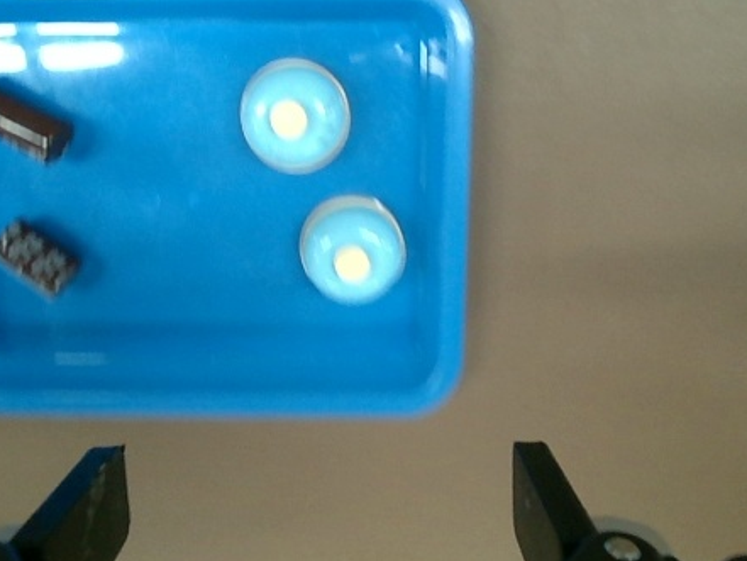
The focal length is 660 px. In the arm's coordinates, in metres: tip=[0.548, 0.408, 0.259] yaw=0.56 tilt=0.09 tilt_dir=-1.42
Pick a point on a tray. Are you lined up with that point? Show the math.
Tray: at (192, 312)
Spot straight below the gripper: (353, 247)
Gap right in the image ~ -0.107 m
Gap up in the image ~ -0.053 m
Image right, in the arm's axes = (cos(yaw), sin(yaw)) = (cos(0.56), sin(0.56)) = (0.847, 0.531)
Image up, in the arm's axes = (-sin(yaw), cos(yaw)) = (-0.531, 0.847)
Move = gap right * image right + gap up * image up = -0.107 * (0.847, 0.531) + (-0.053) * (-0.531, 0.847) = (-0.062, -0.102) m
Goal = tip + move = (0.548, 0.408) + (-0.062, -0.102) = (0.486, 0.306) m
Length of the move = sqrt((-0.062)**2 + (-0.102)**2) = 0.119 m
Lined up (within 0.02 m)? 0.119 >= 0.02, so no
